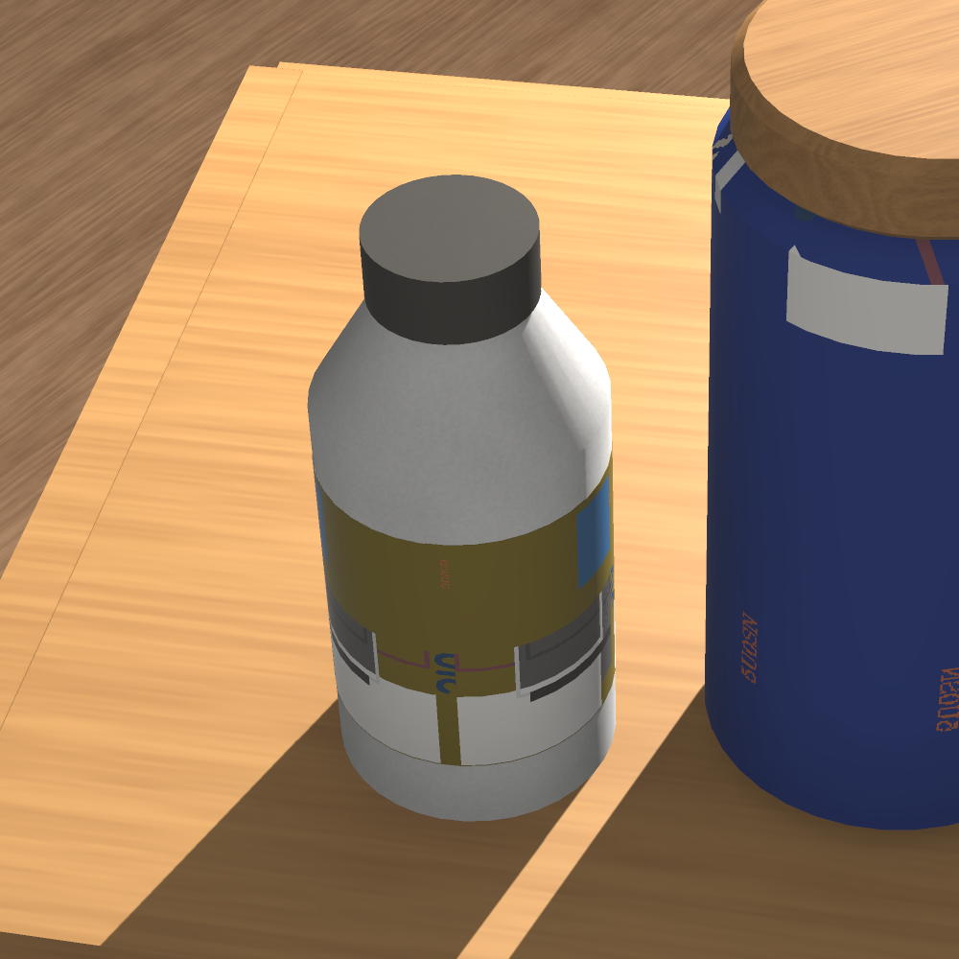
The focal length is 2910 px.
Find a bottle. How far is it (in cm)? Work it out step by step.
Pixel: (466, 512)
Endpoints: (316, 502), (612, 493)
Apparent span = √((612 - 316)² + (502 - 493)²) = 296 px
Real span ≈ 5.2 cm
Distance = focal length · real span / apparent span = 2910 · 5.2 / 296 = 51.1 cm
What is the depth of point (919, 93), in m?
0.45
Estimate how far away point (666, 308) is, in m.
0.65
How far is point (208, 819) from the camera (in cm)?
54.2
